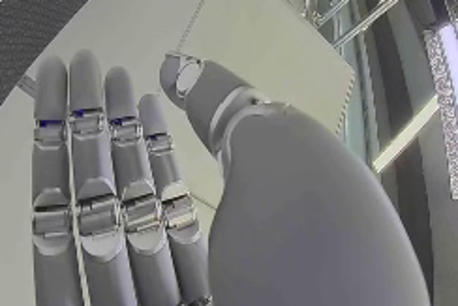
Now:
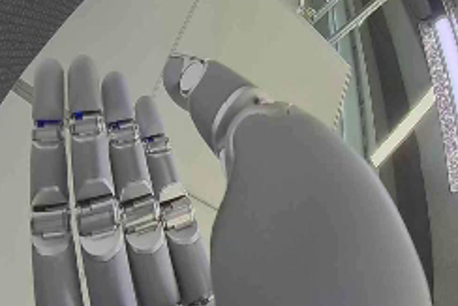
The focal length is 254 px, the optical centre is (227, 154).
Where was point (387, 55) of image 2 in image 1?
[391, 61]
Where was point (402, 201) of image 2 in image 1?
[404, 208]
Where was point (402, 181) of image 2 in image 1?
[404, 187]
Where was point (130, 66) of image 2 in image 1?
[132, 63]
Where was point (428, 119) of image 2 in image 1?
[431, 126]
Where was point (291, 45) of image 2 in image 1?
[296, 49]
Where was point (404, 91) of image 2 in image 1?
[408, 97]
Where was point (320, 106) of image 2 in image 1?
[323, 110]
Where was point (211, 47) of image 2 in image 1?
[214, 49]
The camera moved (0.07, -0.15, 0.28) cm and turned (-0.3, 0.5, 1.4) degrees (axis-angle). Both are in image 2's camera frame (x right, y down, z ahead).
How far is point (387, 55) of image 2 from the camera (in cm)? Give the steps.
In image 1: (391, 61)
Lens distortion: too large to triangulate
Depth by eye: about 261.4 cm
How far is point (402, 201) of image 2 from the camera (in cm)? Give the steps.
In image 1: (404, 208)
Lens distortion: too large to triangulate
Depth by eye: about 214.9 cm
